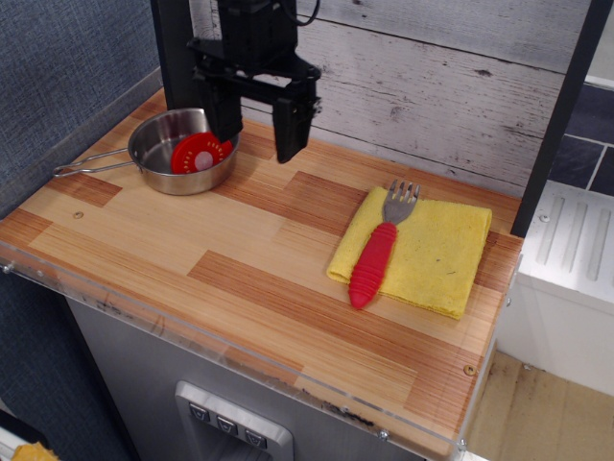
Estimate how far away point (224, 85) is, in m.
0.40
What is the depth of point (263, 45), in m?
0.36
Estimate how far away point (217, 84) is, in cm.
39.8
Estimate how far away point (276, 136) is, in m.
0.39
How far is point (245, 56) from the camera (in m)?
0.36
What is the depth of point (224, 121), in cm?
41.9
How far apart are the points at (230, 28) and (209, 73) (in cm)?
4.6
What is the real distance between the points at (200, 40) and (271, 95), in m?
0.07
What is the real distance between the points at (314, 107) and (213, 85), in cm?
7.5
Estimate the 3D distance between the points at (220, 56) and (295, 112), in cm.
6.2
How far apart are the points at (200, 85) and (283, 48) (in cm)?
6.3
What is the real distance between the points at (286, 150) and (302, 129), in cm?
2.3
